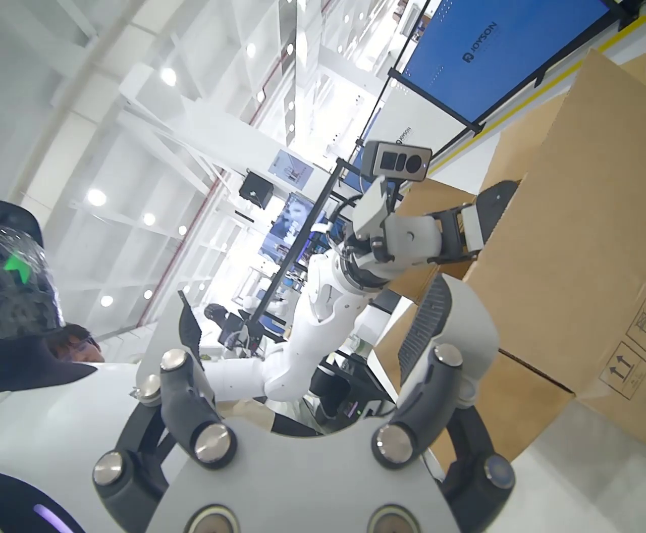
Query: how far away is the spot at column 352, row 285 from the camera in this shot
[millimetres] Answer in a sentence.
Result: The z-distance from the camera to the spot at column 352, row 285 is 302mm.
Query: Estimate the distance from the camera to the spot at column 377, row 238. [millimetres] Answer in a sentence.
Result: Measured from the camera, the spot at column 377, row 238 is 190mm away.
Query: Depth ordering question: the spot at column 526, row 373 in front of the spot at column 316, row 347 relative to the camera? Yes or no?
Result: yes
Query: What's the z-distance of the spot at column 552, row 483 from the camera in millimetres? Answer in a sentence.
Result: Looking through the camera, the spot at column 552, row 483 is about 265mm away.
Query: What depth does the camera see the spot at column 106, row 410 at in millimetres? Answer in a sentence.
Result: The distance from the camera to the spot at column 106, row 410 is 288mm.
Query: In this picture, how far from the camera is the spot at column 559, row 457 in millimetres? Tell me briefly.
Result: The spot at column 559, row 457 sits 273mm from the camera.
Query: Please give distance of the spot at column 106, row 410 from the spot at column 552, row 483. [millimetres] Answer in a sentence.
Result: As the crow flies, the spot at column 106, row 410 to the spot at column 552, row 483 is 555mm.
